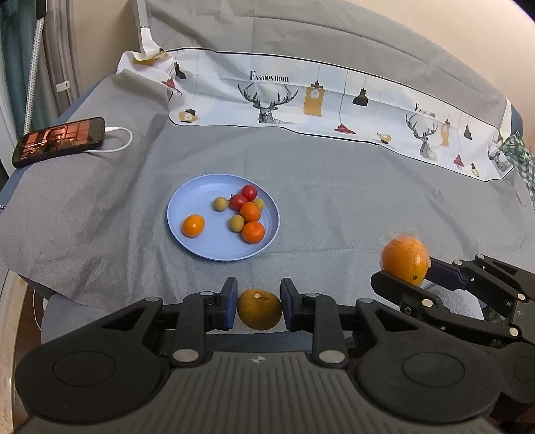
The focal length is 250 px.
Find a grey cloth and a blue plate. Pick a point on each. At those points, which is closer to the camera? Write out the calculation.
Grey cloth: pixel (84, 229), depth: about 24.7 cm
Blue plate: pixel (218, 243), depth: about 39.7 cm
Comparison: 24.7 < 39.7
Closer to the camera: grey cloth
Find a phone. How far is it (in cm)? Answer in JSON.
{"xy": [71, 138], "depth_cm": 26.7}
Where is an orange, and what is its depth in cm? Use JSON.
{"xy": [404, 258], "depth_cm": 14.1}
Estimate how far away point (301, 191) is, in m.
0.518
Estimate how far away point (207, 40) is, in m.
0.541
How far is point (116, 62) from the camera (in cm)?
68.0
